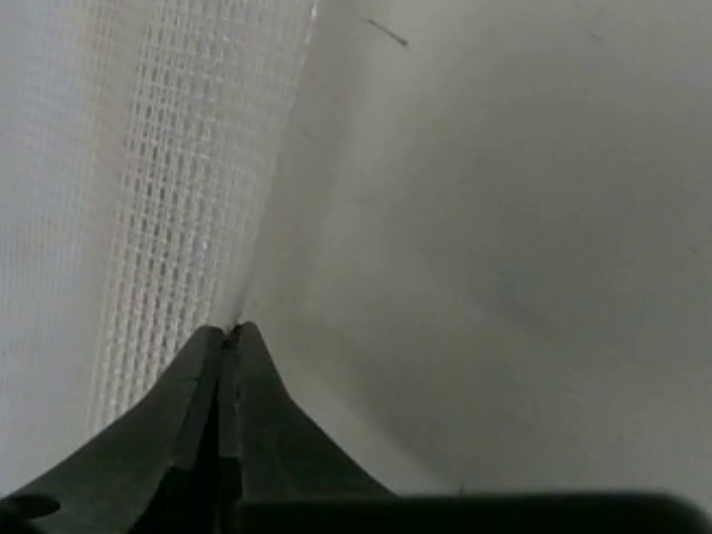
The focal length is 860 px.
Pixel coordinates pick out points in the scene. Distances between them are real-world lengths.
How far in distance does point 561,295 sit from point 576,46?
0.126 feet

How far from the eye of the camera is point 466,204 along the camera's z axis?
0.145m

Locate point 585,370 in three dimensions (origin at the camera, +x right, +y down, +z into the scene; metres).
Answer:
(0.035, 0.016, 0.137)

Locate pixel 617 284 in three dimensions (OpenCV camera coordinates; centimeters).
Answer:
(3.9, 0.2, 13.3)

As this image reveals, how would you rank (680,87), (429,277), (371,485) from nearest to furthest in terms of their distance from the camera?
(371,485) → (680,87) → (429,277)

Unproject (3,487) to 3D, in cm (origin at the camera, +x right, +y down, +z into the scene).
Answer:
(-9.3, 5.9, 22.0)

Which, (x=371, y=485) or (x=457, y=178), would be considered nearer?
(x=371, y=485)

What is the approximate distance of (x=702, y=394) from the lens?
0.421ft

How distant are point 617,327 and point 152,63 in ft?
0.352

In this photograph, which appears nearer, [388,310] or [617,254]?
[617,254]

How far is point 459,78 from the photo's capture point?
0.144 m

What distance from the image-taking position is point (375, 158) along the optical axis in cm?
15.4

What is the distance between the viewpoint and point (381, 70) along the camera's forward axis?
5.96 inches

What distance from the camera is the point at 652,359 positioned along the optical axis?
132 millimetres

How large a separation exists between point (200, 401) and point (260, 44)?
8.4 centimetres

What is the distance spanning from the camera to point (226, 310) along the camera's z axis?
17.3 centimetres

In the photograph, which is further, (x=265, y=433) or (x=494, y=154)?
(x=494, y=154)

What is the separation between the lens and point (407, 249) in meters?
0.152

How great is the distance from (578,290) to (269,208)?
61 millimetres

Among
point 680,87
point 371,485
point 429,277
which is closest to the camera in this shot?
point 371,485

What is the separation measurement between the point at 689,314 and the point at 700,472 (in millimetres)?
23

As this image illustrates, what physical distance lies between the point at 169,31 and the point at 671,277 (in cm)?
10.8

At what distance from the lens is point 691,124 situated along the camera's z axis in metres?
0.126
